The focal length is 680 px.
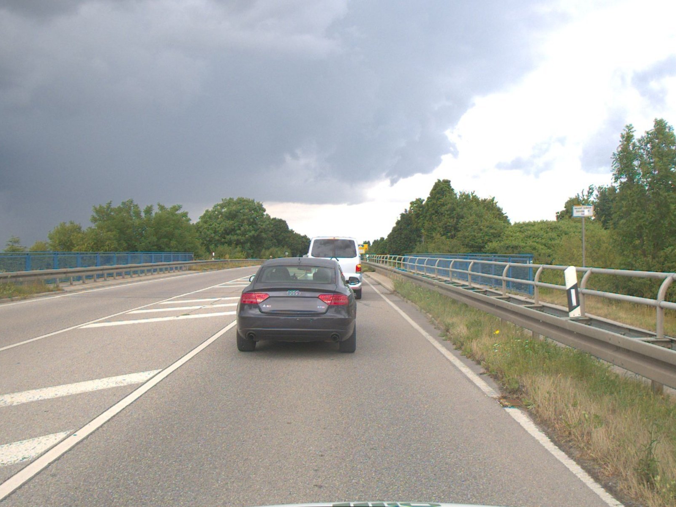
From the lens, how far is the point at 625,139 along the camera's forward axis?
18664 mm

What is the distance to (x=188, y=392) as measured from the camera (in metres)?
7.39

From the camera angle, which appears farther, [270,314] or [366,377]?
[270,314]

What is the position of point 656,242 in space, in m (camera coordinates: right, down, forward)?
(8.58, -0.28, 18.19)

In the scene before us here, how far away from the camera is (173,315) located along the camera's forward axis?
52.8ft

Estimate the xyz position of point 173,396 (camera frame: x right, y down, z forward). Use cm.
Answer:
(-173, 144, 724)

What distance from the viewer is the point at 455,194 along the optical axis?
5767 centimetres

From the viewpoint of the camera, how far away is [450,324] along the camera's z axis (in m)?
12.7

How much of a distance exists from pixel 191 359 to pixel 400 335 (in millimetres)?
4369

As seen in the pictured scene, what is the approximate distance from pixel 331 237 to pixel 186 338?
33.9 feet

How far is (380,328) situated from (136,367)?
5877 mm

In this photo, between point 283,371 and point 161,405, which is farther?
point 283,371

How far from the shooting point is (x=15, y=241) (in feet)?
159

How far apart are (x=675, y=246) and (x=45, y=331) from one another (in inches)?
569

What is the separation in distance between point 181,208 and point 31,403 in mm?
50221

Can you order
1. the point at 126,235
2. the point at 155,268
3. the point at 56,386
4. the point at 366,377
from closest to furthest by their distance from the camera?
1. the point at 56,386
2. the point at 366,377
3. the point at 155,268
4. the point at 126,235

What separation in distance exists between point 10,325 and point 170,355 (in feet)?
18.3

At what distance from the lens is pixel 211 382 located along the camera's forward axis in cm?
805

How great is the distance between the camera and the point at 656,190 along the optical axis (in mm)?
18128

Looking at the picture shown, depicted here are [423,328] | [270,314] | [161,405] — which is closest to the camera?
[161,405]

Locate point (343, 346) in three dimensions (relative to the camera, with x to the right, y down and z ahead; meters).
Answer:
(0.09, 1.34, 10.36)

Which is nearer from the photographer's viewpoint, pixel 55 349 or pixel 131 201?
pixel 55 349

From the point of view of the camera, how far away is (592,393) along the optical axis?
6.30 metres
